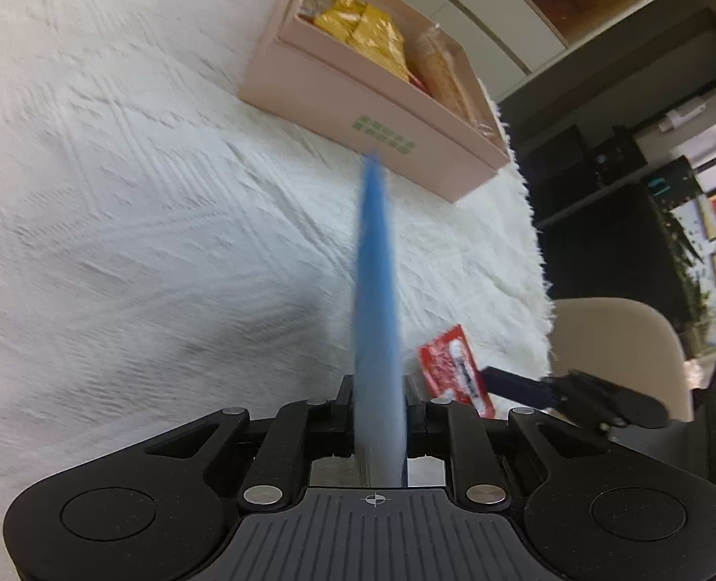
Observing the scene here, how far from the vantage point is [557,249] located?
210.6cm

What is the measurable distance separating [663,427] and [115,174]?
33.4 centimetres

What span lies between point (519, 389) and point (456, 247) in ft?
0.40

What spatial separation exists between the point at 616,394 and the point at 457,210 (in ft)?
0.65

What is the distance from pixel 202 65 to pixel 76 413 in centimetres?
21.6

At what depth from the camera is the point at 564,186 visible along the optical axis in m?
1.95

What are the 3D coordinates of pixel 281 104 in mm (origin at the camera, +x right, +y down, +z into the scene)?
(-49, -118, 218)

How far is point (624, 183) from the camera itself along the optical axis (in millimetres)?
1766

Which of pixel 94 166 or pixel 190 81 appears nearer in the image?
pixel 94 166

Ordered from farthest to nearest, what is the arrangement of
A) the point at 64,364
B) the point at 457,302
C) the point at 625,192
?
the point at 625,192 → the point at 457,302 → the point at 64,364

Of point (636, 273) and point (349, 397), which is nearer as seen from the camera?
point (349, 397)

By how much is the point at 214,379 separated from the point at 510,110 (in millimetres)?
3208

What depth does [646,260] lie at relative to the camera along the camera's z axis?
1.57 metres

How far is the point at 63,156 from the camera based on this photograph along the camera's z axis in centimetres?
13.1

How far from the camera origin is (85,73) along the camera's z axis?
0.15 meters

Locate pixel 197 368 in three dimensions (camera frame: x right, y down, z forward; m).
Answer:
(-0.066, 0.032, 0.144)

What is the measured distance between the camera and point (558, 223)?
215.8cm

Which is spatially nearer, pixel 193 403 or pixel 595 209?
pixel 193 403

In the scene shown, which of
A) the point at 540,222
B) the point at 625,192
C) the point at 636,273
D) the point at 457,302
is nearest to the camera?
the point at 457,302

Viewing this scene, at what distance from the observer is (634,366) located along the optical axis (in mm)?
499

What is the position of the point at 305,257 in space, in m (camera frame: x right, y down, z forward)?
(-0.028, -0.017, 0.199)

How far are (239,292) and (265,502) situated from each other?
123mm

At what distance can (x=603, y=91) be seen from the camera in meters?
2.23
